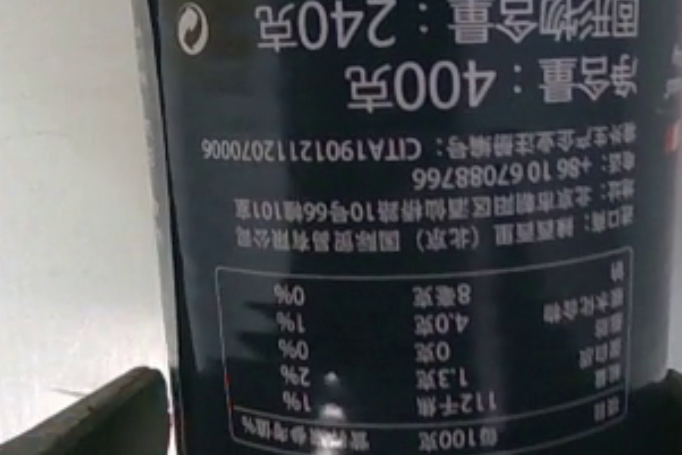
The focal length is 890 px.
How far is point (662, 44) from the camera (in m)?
0.102
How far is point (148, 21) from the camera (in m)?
0.105
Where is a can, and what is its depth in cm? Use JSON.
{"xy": [406, 198], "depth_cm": 9.4}
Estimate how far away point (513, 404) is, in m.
0.101
